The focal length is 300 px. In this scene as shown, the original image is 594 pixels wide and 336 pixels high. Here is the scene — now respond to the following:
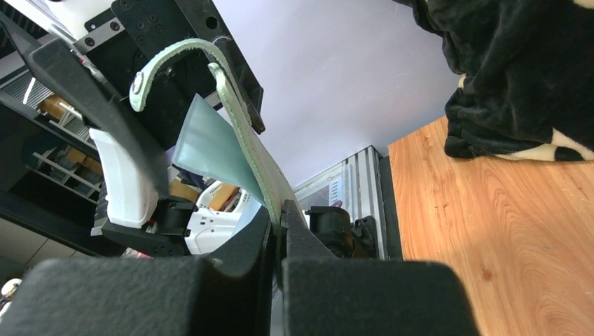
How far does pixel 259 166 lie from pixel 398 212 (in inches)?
19.70

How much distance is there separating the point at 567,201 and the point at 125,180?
1.852 feet

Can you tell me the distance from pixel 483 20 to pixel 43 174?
16.316ft

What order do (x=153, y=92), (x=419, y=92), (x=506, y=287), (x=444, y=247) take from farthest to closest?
(x=419, y=92)
(x=444, y=247)
(x=506, y=287)
(x=153, y=92)

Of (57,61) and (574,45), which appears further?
(574,45)

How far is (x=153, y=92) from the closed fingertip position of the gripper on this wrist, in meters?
0.140

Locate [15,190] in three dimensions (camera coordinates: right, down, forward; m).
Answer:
(-3.340, 0.286, 3.574)

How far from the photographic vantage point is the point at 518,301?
35.4 cm

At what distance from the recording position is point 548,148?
0.405 m

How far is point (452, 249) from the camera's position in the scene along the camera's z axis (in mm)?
447

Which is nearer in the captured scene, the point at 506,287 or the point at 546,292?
the point at 546,292

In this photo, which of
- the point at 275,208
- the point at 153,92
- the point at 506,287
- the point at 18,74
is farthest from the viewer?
the point at 18,74

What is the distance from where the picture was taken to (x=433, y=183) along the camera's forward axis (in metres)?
0.543

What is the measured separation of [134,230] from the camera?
44.0 cm

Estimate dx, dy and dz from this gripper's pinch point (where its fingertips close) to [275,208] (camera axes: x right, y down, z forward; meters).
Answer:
(-0.001, -0.003, -0.033)

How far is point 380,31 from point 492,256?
0.415 m

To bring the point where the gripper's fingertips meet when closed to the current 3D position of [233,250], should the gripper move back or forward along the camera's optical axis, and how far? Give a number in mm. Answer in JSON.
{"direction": "back", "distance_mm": 66}

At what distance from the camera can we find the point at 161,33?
0.206m

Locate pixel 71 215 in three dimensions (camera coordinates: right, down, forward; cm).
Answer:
(-286.7, 63.3, 384.8)

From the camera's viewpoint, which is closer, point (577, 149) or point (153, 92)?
point (153, 92)

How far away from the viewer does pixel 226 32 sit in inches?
8.06

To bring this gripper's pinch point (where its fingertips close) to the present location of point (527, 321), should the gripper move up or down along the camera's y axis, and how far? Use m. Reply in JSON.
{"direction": "down", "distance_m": 0.157}

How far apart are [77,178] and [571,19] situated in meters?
5.062

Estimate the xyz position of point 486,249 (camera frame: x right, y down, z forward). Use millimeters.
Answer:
(266, 115, 413)

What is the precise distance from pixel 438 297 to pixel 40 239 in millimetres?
4506

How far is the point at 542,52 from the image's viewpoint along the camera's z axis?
344mm

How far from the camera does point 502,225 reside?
417 mm
